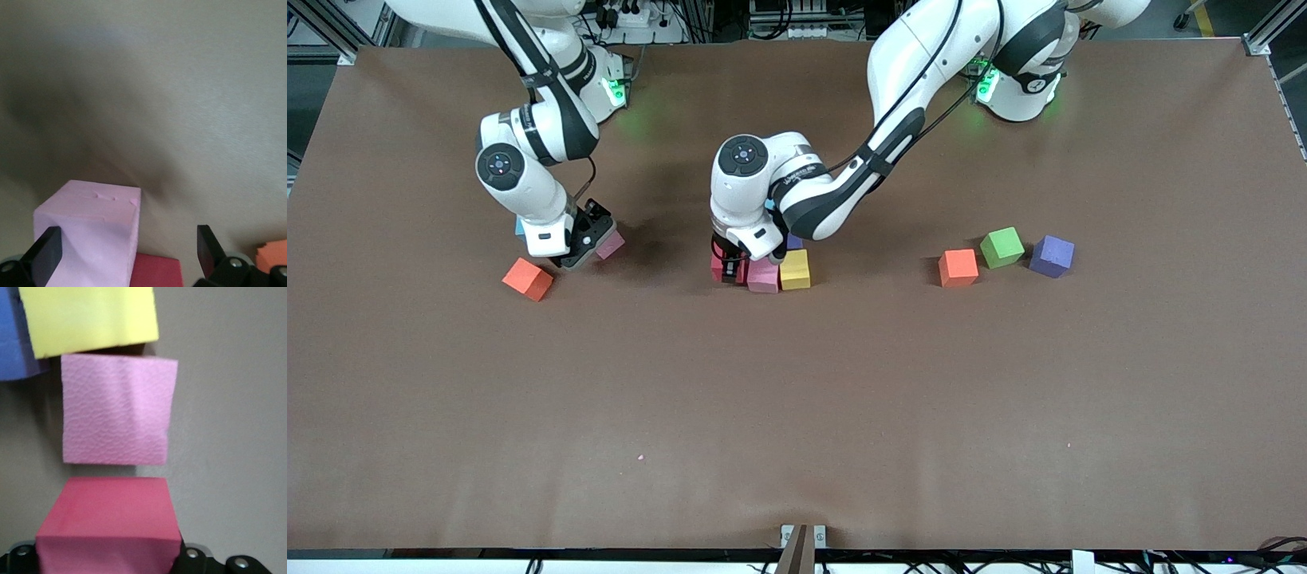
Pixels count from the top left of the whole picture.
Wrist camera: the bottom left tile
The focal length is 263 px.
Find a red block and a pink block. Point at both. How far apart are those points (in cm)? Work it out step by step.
Red block: at (109, 509), depth ≈ 13.1 cm
Pink block: at (116, 411), depth ≈ 14.0 cm
Gap in the image plane ≈ 5.0 cm
Depth gap = 14.0 - 13.1 = 0.9 cm
Distance = √(gap in the image plane² + depth gap²) = √(5.0² + 0.9²) = 5.1 cm
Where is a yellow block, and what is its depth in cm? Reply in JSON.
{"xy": [89, 309], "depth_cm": 12.6}
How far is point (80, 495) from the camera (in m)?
0.146
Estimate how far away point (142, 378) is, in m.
0.135
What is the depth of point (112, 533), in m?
0.112
